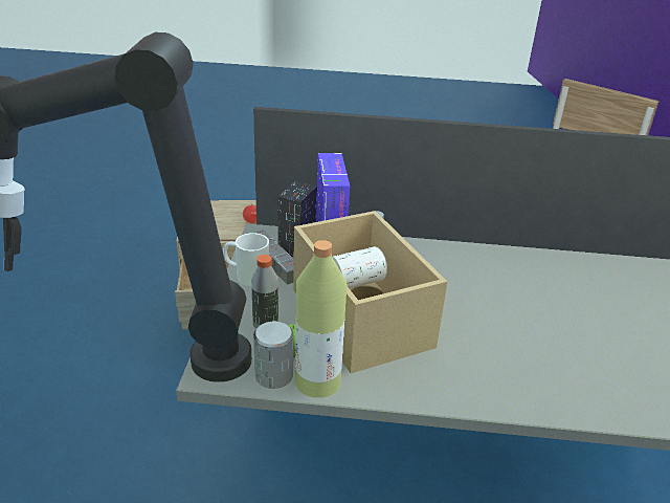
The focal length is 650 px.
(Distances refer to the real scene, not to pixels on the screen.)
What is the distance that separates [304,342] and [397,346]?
228 mm

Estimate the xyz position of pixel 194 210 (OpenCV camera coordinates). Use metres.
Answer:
(-0.232, -0.068, 1.062)

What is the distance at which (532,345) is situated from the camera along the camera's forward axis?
1365mm

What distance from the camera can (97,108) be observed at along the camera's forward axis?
1.004 meters

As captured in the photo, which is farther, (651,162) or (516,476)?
(516,476)

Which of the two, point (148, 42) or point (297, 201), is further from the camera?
point (297, 201)

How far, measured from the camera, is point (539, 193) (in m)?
1.813

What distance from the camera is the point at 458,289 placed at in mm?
1524

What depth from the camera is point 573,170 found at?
1767 mm

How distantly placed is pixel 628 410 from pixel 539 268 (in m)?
0.474

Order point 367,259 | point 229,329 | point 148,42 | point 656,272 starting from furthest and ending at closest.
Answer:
point 656,272, point 367,259, point 229,329, point 148,42

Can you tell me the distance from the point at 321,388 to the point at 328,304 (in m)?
0.195

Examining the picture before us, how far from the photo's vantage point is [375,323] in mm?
1226

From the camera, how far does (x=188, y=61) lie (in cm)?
99.1

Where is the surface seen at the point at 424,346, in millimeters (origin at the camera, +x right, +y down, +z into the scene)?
(184, 195, 1325)

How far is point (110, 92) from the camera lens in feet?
3.173

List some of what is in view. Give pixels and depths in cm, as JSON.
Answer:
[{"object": "bottle", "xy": [264, 292], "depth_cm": 131.3}, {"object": "can", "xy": [362, 266], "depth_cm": 133.5}, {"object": "mug", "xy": [245, 256], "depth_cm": 145.9}]

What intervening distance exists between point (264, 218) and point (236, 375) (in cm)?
78.2
